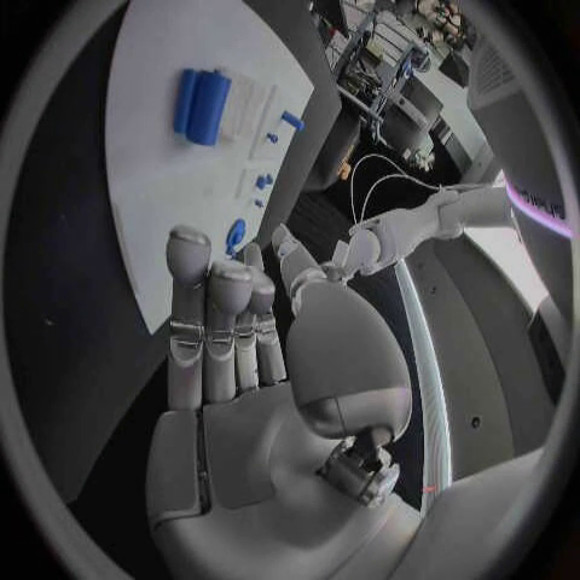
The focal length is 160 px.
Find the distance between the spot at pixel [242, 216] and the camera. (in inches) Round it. 14 in
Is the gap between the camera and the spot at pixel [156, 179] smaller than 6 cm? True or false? false
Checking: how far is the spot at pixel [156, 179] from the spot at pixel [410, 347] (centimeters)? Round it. 242 cm
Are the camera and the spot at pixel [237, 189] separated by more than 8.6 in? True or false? true
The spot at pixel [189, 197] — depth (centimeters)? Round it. 18 cm
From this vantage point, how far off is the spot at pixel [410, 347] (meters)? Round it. 1.67 m
